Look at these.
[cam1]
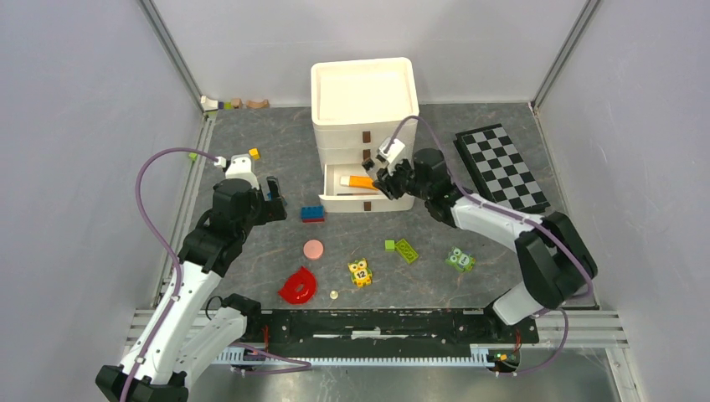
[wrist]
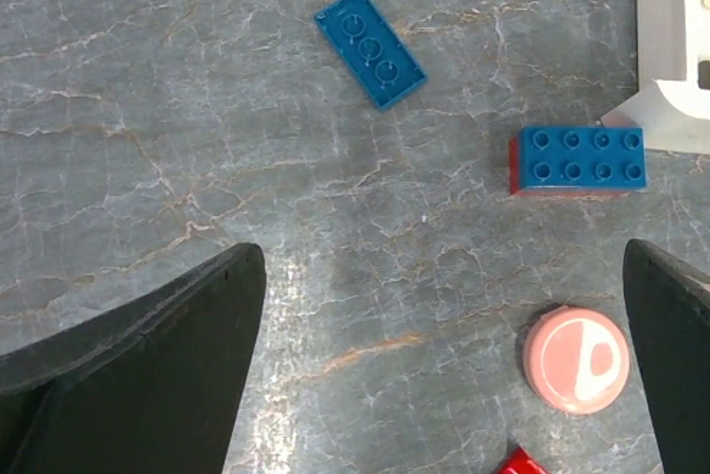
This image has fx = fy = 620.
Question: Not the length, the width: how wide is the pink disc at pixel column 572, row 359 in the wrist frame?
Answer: 0.058 metres

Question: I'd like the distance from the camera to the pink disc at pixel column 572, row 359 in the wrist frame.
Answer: It's roughly 0.325 metres from the lens.

